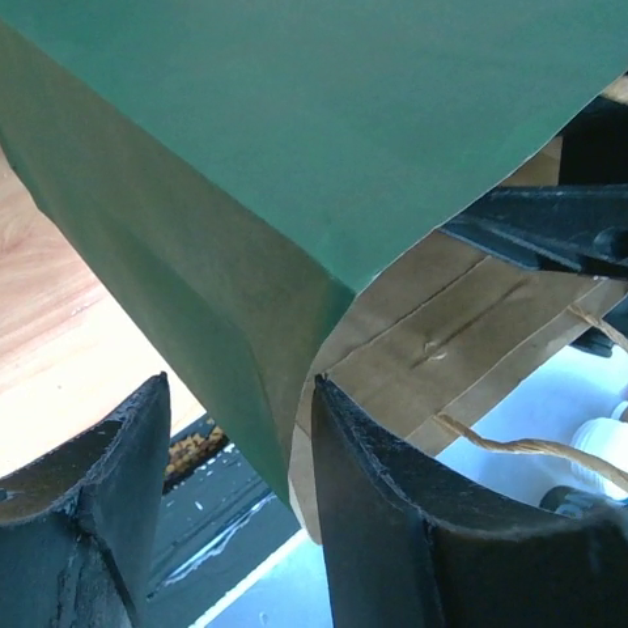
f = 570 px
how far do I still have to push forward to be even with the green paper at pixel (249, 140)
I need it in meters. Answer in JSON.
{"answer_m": 0.025}
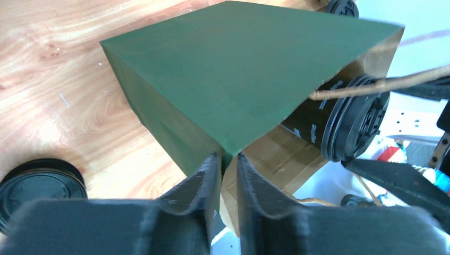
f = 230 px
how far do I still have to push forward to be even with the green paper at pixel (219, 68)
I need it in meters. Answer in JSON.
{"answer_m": 0.079}
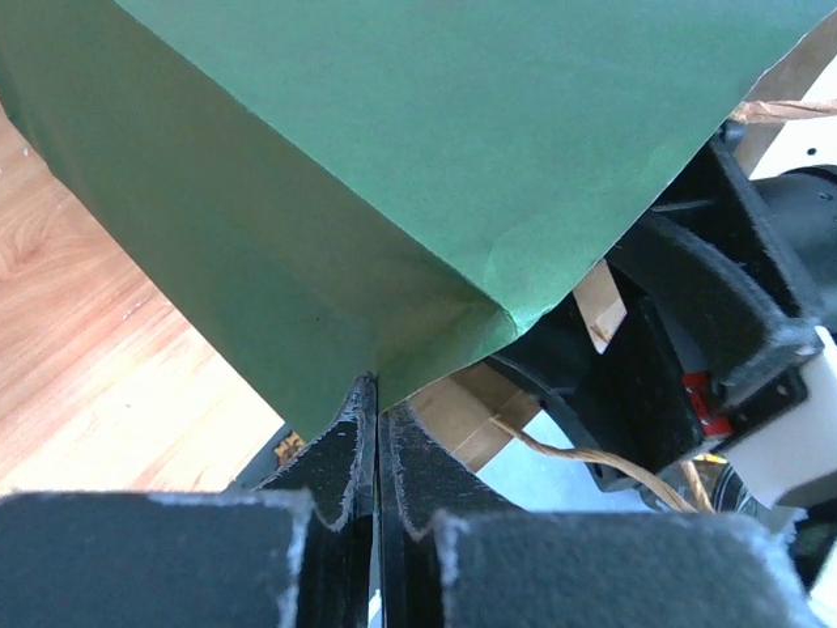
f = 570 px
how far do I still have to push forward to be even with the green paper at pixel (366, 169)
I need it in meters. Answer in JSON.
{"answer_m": 0.015}
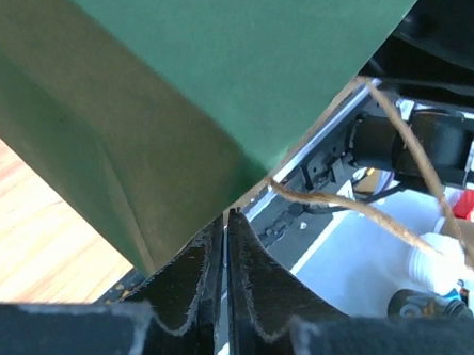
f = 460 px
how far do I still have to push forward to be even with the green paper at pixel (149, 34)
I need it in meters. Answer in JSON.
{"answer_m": 0.009}
